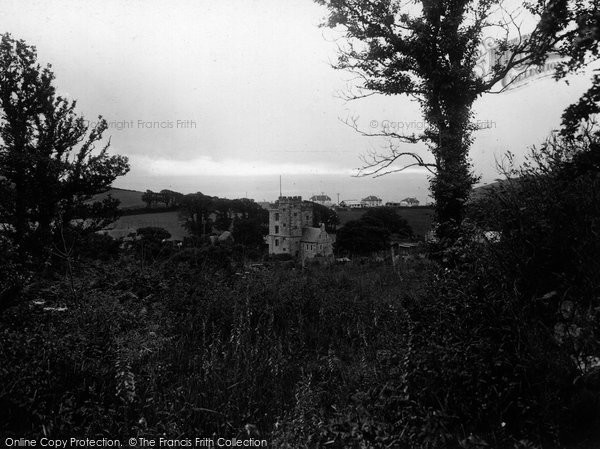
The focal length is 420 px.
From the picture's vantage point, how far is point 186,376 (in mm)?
4984

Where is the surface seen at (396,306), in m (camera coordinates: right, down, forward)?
(1.67, 1.42, 7.18)

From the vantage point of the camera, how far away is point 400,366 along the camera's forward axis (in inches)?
160

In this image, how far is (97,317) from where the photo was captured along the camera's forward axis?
5.74 meters

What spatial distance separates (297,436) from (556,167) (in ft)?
15.2

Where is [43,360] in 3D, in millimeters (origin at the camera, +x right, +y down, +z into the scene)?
(-2626, 1392, 4254)

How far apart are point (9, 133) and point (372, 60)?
13820mm

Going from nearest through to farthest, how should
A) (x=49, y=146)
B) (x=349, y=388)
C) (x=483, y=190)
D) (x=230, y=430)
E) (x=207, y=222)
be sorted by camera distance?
(x=230, y=430)
(x=349, y=388)
(x=483, y=190)
(x=49, y=146)
(x=207, y=222)

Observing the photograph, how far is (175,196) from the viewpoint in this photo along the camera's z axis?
74750mm

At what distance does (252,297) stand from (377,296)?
9.17 ft

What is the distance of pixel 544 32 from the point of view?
999cm

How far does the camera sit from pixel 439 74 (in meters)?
11.4

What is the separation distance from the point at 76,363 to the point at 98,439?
1099 millimetres

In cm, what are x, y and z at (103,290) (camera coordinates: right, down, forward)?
(-391, 131, 827)

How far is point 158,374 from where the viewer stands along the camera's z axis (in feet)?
14.8

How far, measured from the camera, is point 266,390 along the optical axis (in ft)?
15.1

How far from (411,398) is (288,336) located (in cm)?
314

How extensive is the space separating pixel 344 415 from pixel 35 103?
18225mm

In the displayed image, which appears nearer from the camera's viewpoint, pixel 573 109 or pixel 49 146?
pixel 573 109

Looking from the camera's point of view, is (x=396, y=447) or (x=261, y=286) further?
(x=261, y=286)

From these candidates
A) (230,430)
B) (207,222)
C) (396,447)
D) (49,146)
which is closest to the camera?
(396,447)

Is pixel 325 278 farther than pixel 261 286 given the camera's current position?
Yes

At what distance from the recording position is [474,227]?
547 centimetres
